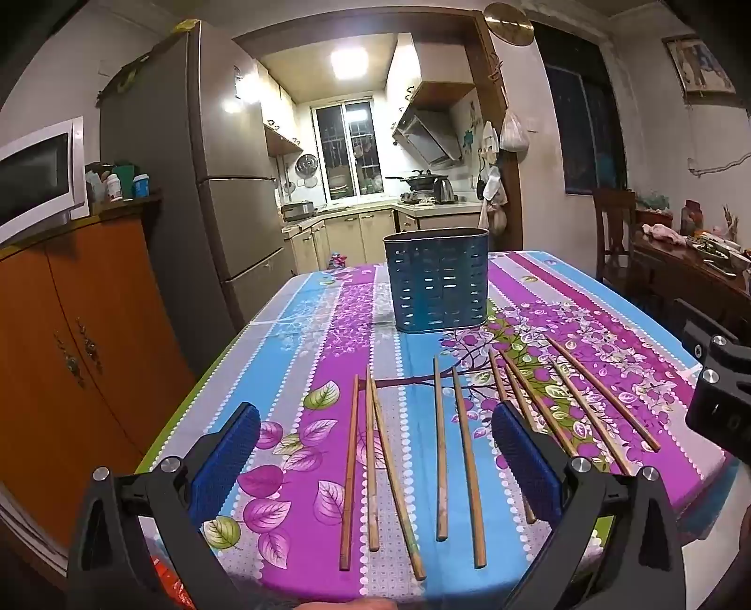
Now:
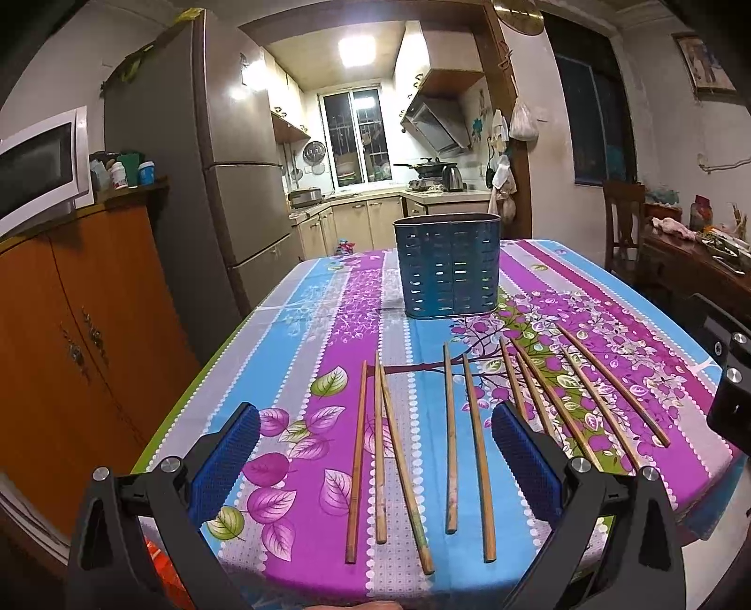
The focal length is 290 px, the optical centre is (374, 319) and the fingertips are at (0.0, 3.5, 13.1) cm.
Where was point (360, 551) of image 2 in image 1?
[354, 558]
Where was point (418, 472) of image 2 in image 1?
[409, 482]
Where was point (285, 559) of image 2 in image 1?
[281, 566]
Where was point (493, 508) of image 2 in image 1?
[482, 516]
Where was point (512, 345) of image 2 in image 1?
[501, 357]
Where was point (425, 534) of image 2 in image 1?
[416, 541]
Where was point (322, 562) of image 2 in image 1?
[317, 569]
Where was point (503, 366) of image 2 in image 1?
[492, 378]
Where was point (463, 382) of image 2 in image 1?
[452, 394]
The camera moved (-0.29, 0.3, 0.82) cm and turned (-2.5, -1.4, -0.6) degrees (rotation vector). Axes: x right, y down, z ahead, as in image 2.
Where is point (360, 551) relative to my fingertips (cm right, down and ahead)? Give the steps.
In image 1: (354, 558)
Lens distortion: too large to triangulate
Depth ~ 15.2 cm
Right of the camera ~ -0.9 cm
Down from the camera ~ 16.0 cm
Offset = (right, down, depth) - fingertips = (-0.9, 16.0, 15.2) - (0.0, 3.5, 13.1) = (-0.9, 12.5, 2.1) cm
Would the fingertips close on that exact spot? no
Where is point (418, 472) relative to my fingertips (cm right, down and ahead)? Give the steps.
In image 1: (409, 482)
Lens distortion: too large to triangulate
Depth ~ 20.7 cm
Right of the camera ~ 3.5 cm
Down from the camera ~ 12.3 cm
Offset = (right, down, depth) - fingertips = (3.5, 12.3, 20.7) - (0.0, 3.5, 13.1) = (3.5, 8.8, 7.6) cm
Would the fingertips close on that exact spot? no
